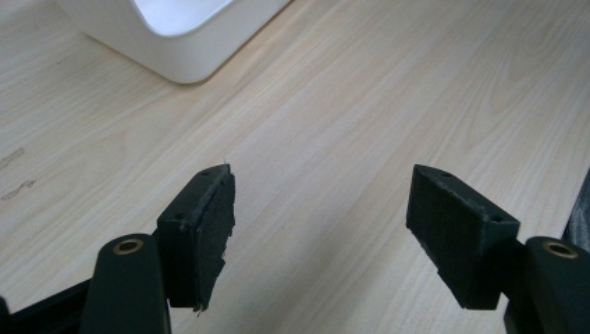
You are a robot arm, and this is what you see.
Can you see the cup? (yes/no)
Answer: No
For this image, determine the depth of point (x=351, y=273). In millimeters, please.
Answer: 164
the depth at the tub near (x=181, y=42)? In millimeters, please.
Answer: 179
